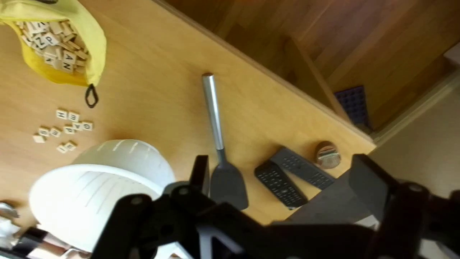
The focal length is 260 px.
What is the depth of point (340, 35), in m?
1.207
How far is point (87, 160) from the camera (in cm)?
42.4
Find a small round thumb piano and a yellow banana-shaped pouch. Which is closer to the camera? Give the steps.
Small round thumb piano: pixel (327, 155), depth ≈ 57.4 cm
Yellow banana-shaped pouch: pixel (99, 46), depth ≈ 41.9 cm
Comparison: 41.9 < 57.4
Closer: yellow banana-shaped pouch
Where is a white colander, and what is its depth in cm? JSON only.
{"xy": [97, 205], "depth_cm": 57.8}
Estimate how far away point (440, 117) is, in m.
1.278
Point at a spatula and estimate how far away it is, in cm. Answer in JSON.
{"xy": [215, 111], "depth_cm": 50.6}
